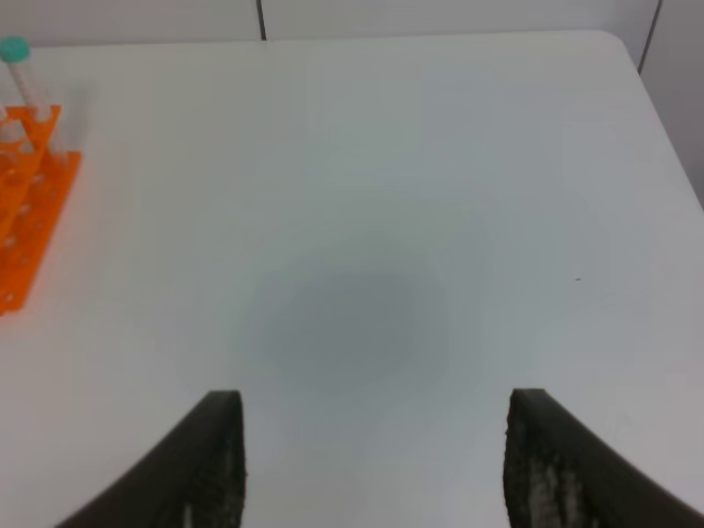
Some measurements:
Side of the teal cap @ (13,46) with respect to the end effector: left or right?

left

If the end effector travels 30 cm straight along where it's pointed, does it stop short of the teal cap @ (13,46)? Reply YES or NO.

YES

